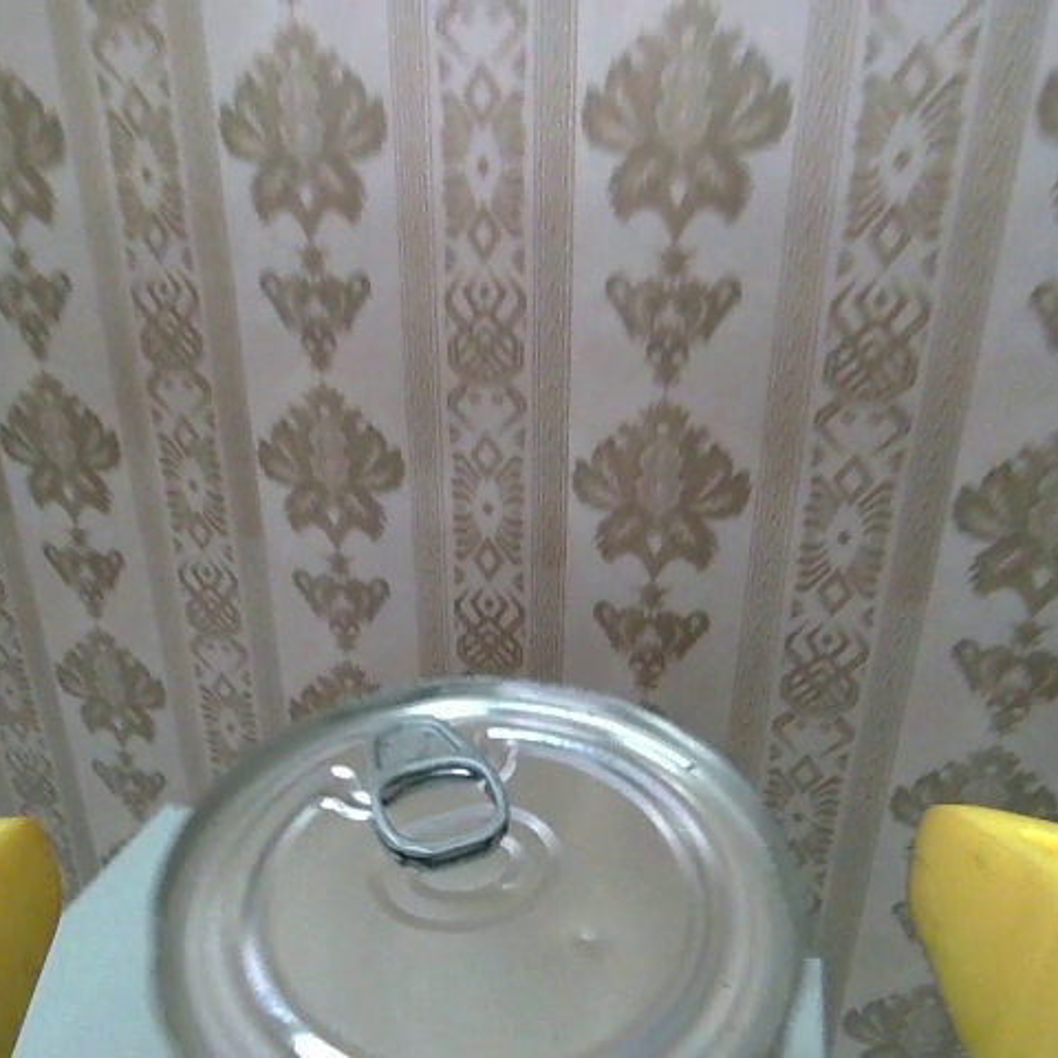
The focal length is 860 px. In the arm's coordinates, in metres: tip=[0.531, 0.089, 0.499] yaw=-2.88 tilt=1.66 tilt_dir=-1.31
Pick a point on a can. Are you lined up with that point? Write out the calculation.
Can: at (499, 869)
Where the gripper would land if lowered vertically: (488, 986)
Error right in the image ~ 0.002 m
Error up in the image ~ 0.018 m
Image right, in the arm's axes = (cos(yaw), sin(yaw)) = (cos(-2.88), sin(-2.88)) = (-0.966, -0.259)
Image up, in the arm's axes = (-sin(yaw), cos(yaw)) = (0.259, -0.966)
Move = error right * image right + error up * image up = 0.002 * (-0.966, -0.259) + 0.018 * (0.259, -0.966) = (0.003, -0.018) m
New position = tip + move = (0.531, 0.089) + (0.003, -0.018) = (0.534, 0.071) m
Length of the move = sqrt(0.003**2 + (-0.018)**2) = 0.018 m
Lined up (within 0.02 m)? 0.018 < 0.02, so yes
